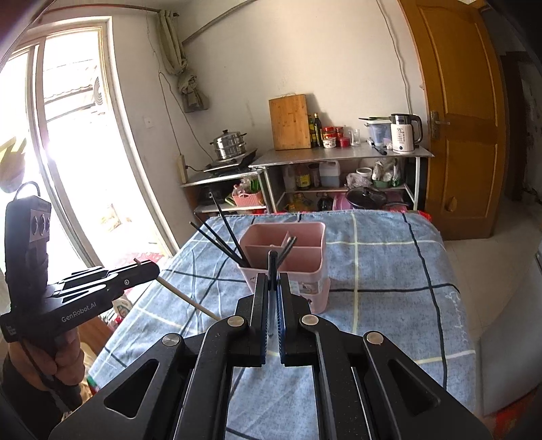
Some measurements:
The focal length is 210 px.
(1) If I'm looking through this camera, how far away is the black chopstick at (271, 267)? I need it in feet. Format: JSON
Solution: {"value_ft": 0.4}
(2) If I'm looking through this camera, how far away is the spot at pixel (384, 104)? I need it in feet. Format: JSON
Solution: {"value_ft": 3.9}
(3) If I'm looking through this camera, how far away is the spot at pixel (156, 180)? I need it in feet. Format: JSON
Solution: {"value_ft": 4.5}
